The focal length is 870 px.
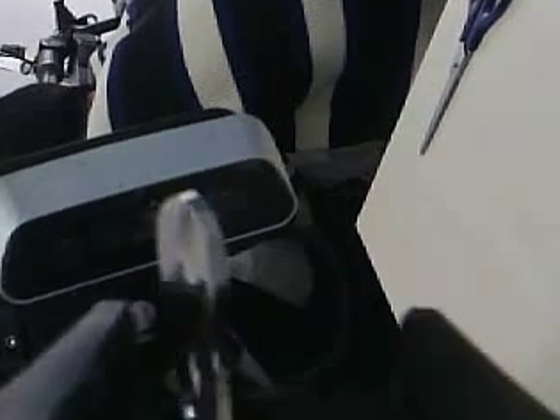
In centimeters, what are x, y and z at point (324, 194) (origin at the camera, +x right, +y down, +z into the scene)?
(6.4, -2.2, 127.3)

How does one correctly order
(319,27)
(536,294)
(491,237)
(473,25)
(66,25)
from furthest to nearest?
(66,25), (319,27), (473,25), (491,237), (536,294)

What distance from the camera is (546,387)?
1.537 feet

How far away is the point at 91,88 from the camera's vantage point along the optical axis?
1.317 m

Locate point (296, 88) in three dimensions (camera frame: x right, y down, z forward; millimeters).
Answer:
(21, -158, 1131)

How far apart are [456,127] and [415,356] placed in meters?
0.541

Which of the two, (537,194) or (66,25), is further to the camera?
(66,25)

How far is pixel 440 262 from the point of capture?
61.1 centimetres

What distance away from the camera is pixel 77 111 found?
4.107 ft

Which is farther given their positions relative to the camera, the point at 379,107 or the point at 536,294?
the point at 379,107

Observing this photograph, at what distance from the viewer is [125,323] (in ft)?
0.356

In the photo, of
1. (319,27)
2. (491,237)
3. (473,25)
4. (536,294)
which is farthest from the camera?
(319,27)

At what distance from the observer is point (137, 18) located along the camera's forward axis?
119.2 cm

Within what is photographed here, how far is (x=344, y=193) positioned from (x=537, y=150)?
76.1 centimetres

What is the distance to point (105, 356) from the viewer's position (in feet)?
0.325

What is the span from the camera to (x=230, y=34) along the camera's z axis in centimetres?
110.2

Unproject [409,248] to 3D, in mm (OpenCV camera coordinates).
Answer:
(97, 28, 664)

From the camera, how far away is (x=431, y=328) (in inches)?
4.36

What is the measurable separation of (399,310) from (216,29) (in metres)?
0.569

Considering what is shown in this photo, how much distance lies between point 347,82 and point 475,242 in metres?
0.612

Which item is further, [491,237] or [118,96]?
[118,96]

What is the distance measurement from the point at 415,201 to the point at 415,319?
0.563 metres

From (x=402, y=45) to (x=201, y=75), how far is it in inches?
10.28
